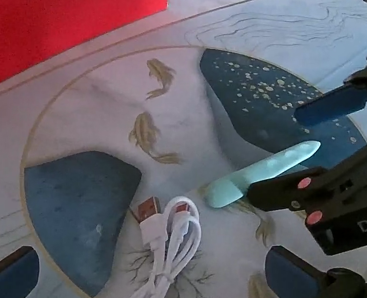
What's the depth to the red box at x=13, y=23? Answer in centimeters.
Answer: Around 23.5 centimeters.
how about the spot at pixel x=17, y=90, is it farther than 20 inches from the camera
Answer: No.
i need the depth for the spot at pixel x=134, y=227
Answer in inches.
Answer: Around 7.3 inches.
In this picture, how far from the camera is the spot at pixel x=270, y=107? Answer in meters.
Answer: Around 0.268 meters.
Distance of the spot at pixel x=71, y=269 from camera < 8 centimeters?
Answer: No.
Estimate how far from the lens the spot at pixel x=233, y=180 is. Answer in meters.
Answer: Around 0.205 meters.
